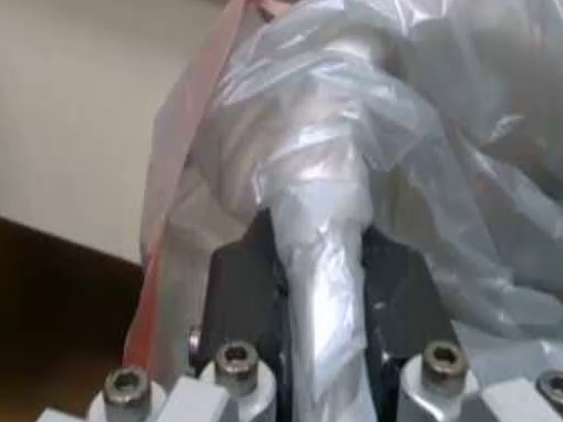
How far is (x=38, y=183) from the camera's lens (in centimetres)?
30.7

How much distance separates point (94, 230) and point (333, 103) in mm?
218

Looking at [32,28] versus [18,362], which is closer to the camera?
[32,28]

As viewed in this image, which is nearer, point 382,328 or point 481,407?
point 481,407

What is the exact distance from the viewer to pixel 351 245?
0.389 ft

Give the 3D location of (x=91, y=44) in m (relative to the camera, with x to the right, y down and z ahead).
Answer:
(-0.100, -0.066, 0.283)

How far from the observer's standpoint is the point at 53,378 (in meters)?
0.548

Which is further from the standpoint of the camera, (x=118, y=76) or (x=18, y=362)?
(x=18, y=362)

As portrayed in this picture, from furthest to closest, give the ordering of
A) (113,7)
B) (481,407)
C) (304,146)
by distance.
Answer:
(113,7)
(304,146)
(481,407)

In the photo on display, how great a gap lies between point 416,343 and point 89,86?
0.238m

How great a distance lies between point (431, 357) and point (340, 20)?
77 millimetres

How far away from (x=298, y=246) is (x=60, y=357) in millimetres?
528

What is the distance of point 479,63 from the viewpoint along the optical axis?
0.157m

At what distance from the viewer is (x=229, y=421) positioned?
0.086 meters

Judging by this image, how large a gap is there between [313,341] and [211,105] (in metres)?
0.069

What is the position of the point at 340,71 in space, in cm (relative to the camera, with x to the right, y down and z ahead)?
(1.5, -2.7, 13.9)

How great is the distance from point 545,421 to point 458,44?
9.5 cm

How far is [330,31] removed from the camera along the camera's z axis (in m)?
0.147

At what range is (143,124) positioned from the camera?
0.964 feet

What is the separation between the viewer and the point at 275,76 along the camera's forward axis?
14.4 centimetres

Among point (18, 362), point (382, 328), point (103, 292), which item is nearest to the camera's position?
point (382, 328)

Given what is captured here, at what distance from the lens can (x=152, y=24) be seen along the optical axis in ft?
0.913

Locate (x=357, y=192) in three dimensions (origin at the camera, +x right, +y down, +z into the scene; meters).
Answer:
(0.017, -0.003, 0.125)
